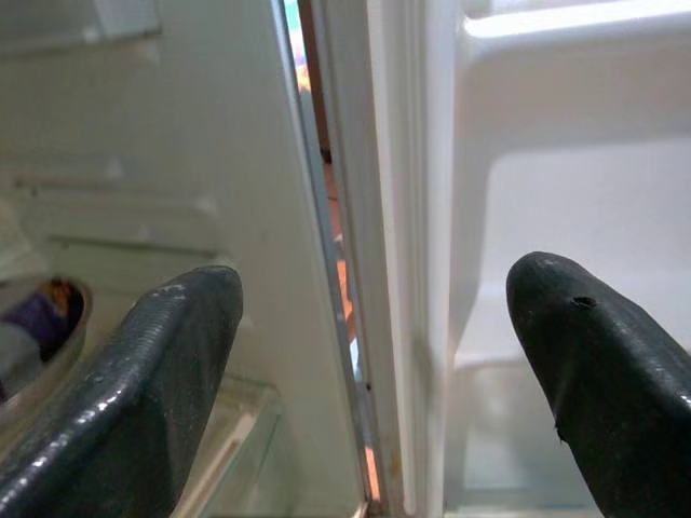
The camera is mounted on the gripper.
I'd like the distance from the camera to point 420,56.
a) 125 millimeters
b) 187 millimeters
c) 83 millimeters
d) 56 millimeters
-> b) 187 millimeters
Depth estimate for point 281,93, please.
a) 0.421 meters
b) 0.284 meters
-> b) 0.284 meters
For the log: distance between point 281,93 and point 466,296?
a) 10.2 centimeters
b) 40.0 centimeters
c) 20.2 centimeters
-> c) 20.2 centimeters
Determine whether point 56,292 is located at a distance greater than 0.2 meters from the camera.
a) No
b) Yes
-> b) Yes
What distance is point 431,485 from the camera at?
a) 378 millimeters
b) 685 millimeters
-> a) 378 millimeters
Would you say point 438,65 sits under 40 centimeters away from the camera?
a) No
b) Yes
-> b) Yes
